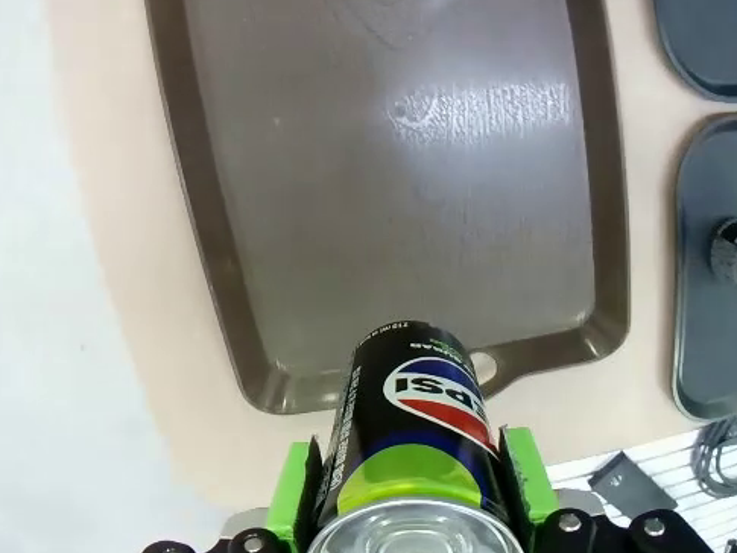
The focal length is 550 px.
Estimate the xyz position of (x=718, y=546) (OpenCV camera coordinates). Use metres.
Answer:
(0.557, 0.428, 0.680)

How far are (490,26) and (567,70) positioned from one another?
0.196ft

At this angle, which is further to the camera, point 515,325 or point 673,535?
point 515,325

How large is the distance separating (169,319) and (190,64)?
186 millimetres

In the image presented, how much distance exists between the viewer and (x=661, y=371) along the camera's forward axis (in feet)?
1.338

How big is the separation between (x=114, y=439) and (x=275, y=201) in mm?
274

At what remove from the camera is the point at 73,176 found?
1.192ft

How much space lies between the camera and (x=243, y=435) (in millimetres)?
430

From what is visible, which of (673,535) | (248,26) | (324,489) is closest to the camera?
(673,535)

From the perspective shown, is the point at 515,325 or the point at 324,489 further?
the point at 515,325

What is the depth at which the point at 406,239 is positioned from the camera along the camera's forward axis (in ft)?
1.227

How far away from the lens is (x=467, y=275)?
1.252 ft

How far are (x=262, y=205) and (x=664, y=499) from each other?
0.644 m

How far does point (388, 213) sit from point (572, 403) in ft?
0.701

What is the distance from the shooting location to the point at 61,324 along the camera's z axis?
403 millimetres

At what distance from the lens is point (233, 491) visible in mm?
451

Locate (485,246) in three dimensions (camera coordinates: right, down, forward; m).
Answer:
(0.081, -0.021, 0.375)

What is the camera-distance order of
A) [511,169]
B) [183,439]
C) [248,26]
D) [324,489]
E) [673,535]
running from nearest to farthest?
[673,535], [324,489], [248,26], [511,169], [183,439]

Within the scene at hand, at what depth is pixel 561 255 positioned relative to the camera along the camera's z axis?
0.376 m

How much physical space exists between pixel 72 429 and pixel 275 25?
0.386m

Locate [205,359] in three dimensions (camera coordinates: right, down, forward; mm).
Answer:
(-125, 63, 408)

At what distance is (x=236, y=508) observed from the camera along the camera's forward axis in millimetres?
458
